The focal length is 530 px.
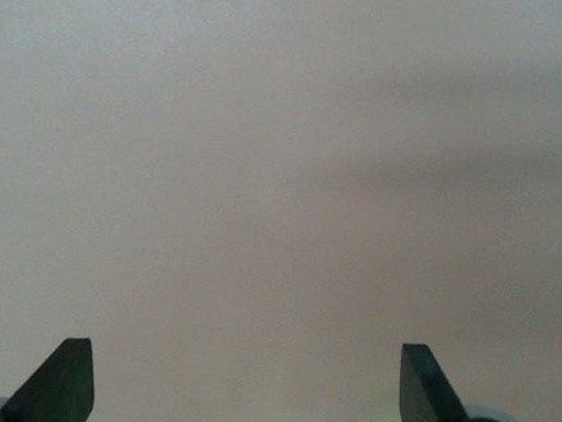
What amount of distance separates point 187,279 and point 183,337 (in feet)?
0.277

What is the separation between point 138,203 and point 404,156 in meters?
0.330

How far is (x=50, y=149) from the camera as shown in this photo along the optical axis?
0.630 metres

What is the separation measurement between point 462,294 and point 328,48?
0.350m

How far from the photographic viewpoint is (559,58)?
0.578 m

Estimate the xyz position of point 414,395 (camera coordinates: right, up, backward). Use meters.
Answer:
(0.034, -0.048, -0.139)

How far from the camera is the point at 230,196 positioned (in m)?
0.642

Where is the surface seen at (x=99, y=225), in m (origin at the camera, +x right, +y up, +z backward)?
(-0.229, -0.017, -0.660)

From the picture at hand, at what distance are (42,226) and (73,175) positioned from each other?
8.2 cm

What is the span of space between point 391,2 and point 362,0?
0.032 metres

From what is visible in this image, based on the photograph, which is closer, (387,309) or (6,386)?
(387,309)

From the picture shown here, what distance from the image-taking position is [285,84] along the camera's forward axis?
1.963ft

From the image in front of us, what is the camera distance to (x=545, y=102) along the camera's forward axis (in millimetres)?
594

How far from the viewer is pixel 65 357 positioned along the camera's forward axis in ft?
0.449

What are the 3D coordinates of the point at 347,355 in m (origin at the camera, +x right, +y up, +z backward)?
(0.088, -0.189, -0.704)

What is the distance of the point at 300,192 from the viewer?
2.096 feet

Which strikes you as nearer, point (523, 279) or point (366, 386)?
point (523, 279)

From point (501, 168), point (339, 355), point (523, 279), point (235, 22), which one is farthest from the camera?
point (339, 355)

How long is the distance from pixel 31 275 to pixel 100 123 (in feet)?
0.744

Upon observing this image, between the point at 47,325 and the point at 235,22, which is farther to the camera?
the point at 47,325

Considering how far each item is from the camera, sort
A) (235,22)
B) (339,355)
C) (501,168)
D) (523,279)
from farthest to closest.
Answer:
(339,355)
(523,279)
(501,168)
(235,22)

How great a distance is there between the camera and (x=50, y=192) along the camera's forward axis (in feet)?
2.127

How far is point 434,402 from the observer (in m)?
0.123
